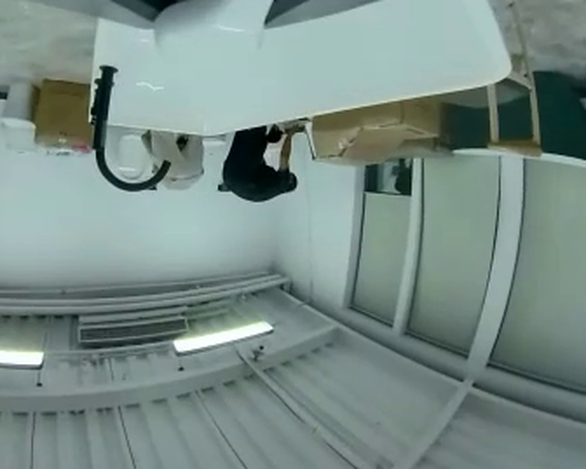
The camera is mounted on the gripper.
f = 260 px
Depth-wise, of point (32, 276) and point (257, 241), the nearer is point (32, 276).
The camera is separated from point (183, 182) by 188 centimetres.
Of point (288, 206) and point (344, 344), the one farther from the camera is point (288, 206).
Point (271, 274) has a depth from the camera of 467 centimetres.
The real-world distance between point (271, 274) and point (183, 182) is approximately 302 centimetres.
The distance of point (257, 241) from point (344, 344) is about 200 centimetres.
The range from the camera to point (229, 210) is 392 centimetres.
